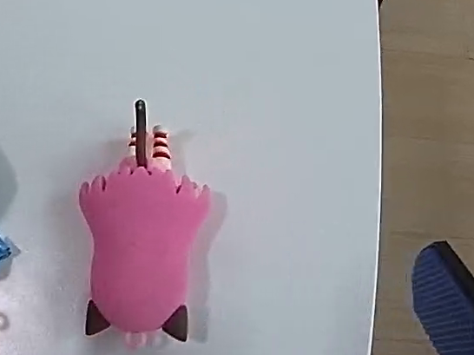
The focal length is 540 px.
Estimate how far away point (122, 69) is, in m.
0.178
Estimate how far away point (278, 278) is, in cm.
14.7
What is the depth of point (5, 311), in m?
0.146
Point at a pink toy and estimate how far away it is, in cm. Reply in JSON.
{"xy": [139, 237], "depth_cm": 13.8}
